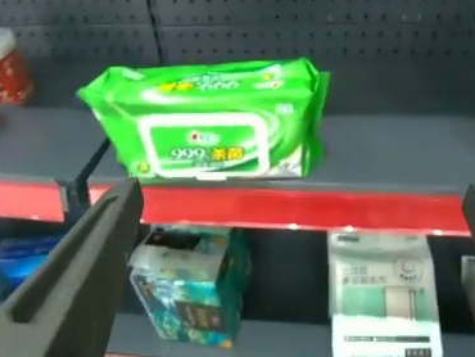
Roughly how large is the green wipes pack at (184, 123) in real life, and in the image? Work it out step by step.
Real size ≈ 19.6 cm
Edge pixels: (103, 127), (321, 117)
Apparent size = sqrt((321 - 103)^2 + (127 - 117)^2) = 218 px
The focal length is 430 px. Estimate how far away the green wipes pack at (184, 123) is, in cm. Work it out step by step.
Distance = focal length * real size / apparent size = 430 * 19.6 / 218 = 38.7 cm
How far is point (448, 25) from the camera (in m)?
0.56
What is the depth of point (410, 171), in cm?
42.4
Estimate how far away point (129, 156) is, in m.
0.40
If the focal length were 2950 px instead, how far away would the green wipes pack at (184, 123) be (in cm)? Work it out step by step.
Distance = focal length * real size / apparent size = 2950 * 19.6 / 218 = 265.2 cm
